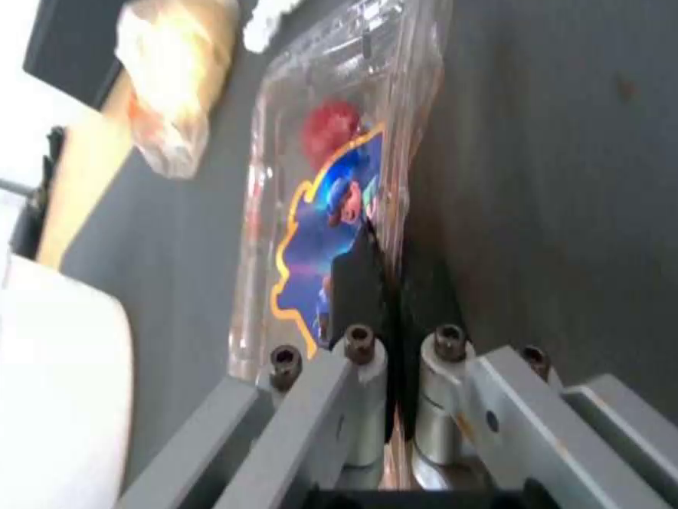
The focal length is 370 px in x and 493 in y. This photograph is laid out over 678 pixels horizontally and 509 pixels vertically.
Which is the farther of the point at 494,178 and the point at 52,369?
the point at 52,369

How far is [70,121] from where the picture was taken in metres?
0.739

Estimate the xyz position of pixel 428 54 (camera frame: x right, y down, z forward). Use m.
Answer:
(0.033, -0.056, 0.136)

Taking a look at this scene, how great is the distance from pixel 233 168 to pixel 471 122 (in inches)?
6.59

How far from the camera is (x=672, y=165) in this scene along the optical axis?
3.77 inches

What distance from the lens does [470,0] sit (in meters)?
0.149

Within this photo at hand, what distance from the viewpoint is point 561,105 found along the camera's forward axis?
0.117 meters

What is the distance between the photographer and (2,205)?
833mm

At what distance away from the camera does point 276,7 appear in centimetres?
22.7

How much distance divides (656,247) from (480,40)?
8.2 cm

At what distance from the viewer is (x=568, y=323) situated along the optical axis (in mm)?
106

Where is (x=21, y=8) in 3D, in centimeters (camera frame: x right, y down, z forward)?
(-49.5, -28.8, 58.4)

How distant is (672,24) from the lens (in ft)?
0.332

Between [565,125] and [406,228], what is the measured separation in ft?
0.200

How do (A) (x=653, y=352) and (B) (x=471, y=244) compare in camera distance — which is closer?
(A) (x=653, y=352)

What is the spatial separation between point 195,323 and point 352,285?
0.568ft

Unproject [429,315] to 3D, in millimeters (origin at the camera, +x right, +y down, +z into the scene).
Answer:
(25, 12, 103)

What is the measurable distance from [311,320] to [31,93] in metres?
0.816

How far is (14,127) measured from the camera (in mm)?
744

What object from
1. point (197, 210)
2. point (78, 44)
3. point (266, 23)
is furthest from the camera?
point (78, 44)

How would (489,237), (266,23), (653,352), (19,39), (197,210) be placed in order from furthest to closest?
(19,39), (197,210), (266,23), (489,237), (653,352)

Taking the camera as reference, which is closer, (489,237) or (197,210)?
(489,237)

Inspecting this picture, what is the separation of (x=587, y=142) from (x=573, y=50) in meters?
0.026
